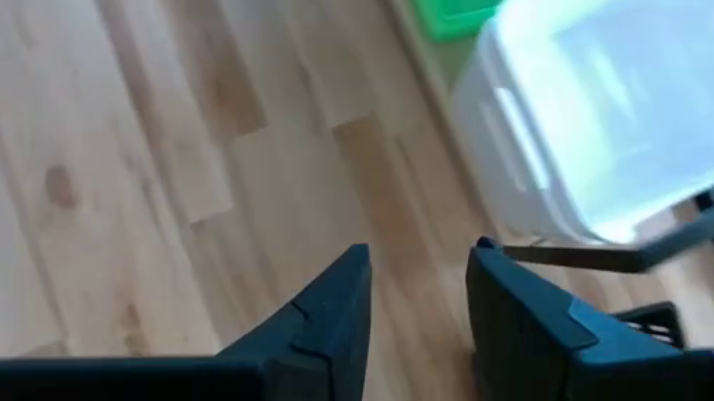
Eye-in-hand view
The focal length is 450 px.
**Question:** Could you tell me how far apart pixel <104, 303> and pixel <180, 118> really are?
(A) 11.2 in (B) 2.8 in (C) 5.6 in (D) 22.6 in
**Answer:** (C) 5.6 in

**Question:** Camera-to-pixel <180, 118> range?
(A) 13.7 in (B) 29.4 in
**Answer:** (A) 13.7 in

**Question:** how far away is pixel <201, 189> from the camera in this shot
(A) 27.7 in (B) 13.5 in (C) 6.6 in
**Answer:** (B) 13.5 in

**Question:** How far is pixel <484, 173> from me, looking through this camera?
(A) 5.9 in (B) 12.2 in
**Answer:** (B) 12.2 in

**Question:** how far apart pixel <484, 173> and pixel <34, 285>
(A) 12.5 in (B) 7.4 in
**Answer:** (A) 12.5 in

